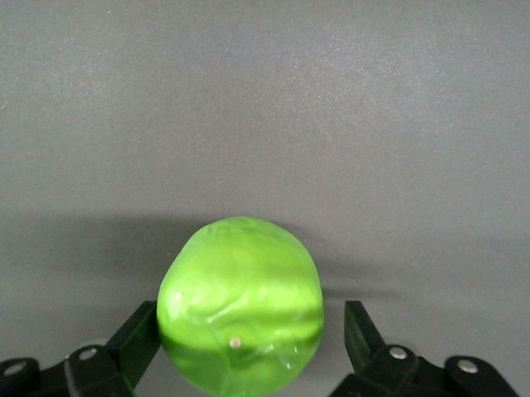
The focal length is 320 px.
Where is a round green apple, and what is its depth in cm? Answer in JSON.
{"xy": [240, 309], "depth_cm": 11.6}
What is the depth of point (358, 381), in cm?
8.6
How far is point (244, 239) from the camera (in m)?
0.131
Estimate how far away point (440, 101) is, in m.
0.182
